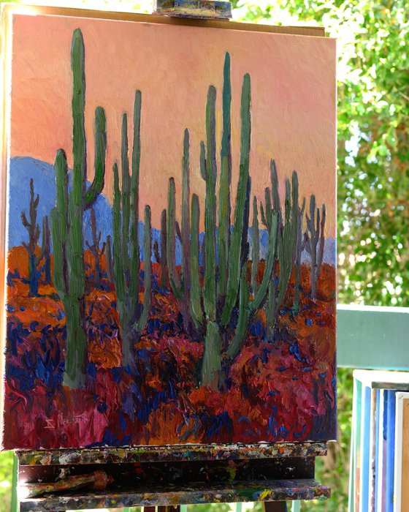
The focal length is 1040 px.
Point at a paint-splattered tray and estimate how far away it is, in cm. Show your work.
Pixel: (182, 494)
Endpoints: (20, 503), (327, 488)
Span in pixels = √((327 − 20)² + (503 − 488)²) = 307 px
Actual span ≈ 36.5 cm
Distance = focal length × actual span / span in pixels = 1040 × 36.5 / 307 = 123.6 cm
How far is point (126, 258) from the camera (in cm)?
122.5
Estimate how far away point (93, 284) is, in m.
1.214
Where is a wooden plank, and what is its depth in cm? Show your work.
Pixel: (171, 453)
Endpoints: (18, 458), (325, 449)
Span in pixels = √((325 − 18)² + (458 − 449)²) = 307 px
Actual span ≈ 36.5 cm
Distance = focal length × actual span / span in pixels = 1040 × 36.5 / 307 = 123.6 cm
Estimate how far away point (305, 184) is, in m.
1.271
